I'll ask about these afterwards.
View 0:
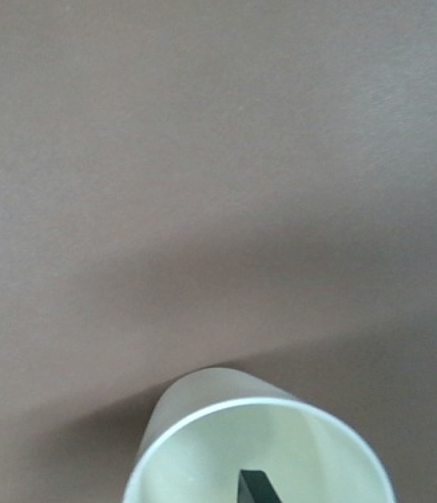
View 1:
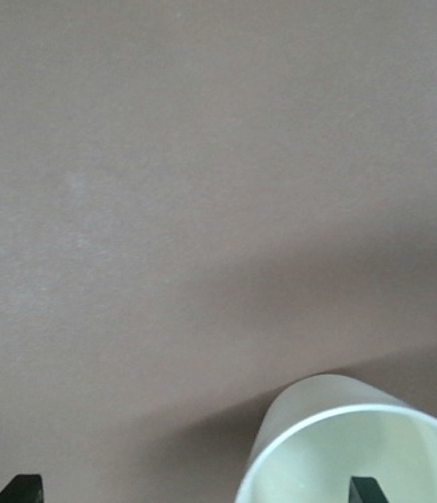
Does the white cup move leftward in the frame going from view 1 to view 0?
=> Yes
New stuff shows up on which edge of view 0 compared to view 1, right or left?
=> Right
